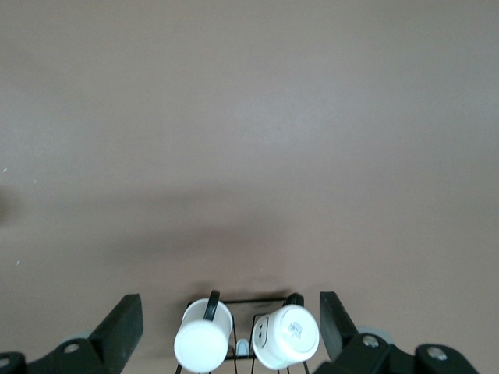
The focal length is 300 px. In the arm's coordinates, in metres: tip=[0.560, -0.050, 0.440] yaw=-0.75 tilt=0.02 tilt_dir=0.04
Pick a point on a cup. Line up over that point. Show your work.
Cup: at (201, 339)
Spot straight below the gripper: (241, 194)
Gap right in the image ≈ -0.066 m
Gap up in the image ≈ -0.218 m
Image right, in the arm's axes = (cos(yaw), sin(yaw)) = (cos(-0.75), sin(-0.75)) = (0.732, -0.682)
Image up, in the arm's axes = (-sin(yaw), cos(yaw)) = (0.682, 0.732)
Move = gap right × image right + gap up × image up = -0.066 × (0.732, -0.682) + (-0.218) × (0.682, 0.732) = (-0.197, -0.115) m
New position = tip + move = (0.560, -0.050) + (-0.197, -0.115) = (0.363, -0.165) m
Length of the move = √((-0.197)² + (-0.115)²) = 0.228 m
Lined up already (within 0.02 m)? 0.228 ≥ 0.02, so no
